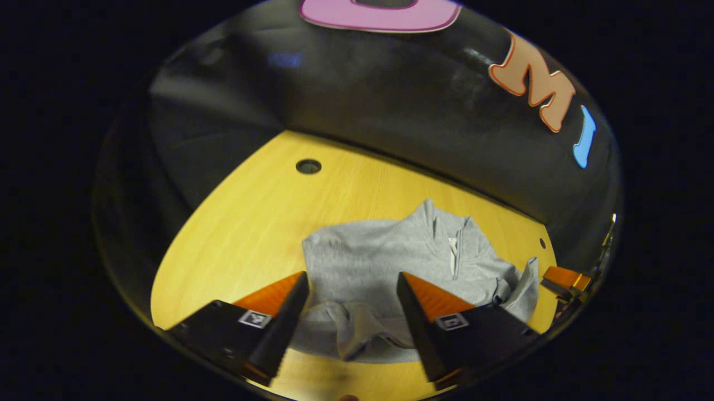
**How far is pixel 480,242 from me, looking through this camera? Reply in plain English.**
Pixel 480,242 is at a depth of 0.298 m.

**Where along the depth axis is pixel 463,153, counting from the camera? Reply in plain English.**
Measured from the camera, pixel 463,153 is 0.372 m away.

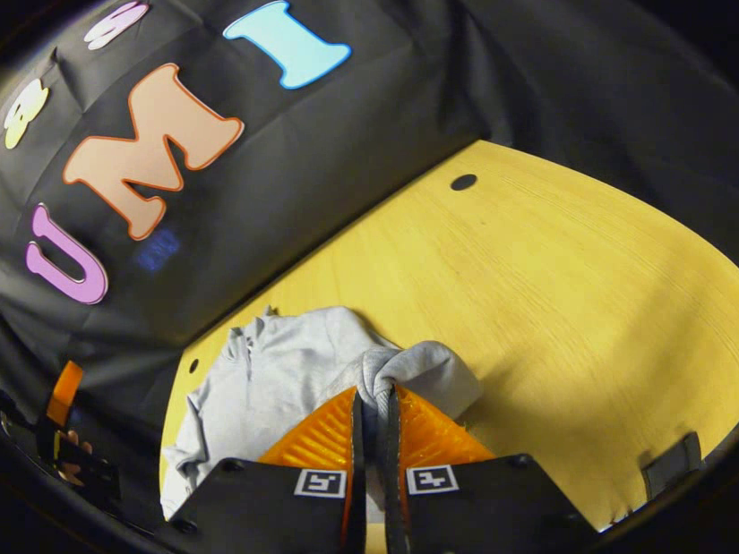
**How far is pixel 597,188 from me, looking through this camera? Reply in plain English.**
Pixel 597,188 is at a depth of 0.311 m.

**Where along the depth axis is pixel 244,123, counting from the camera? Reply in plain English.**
Measured from the camera, pixel 244,123 is 0.475 m away.

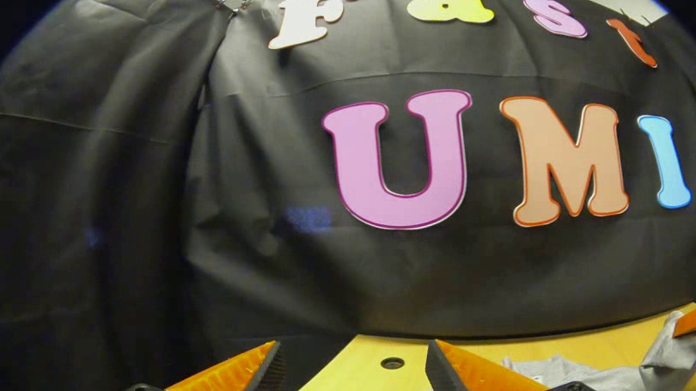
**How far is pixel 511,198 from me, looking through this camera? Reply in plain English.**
Pixel 511,198 is at a depth of 0.500 m.

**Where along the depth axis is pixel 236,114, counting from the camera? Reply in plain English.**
Measured from the camera, pixel 236,114 is 0.671 m away.

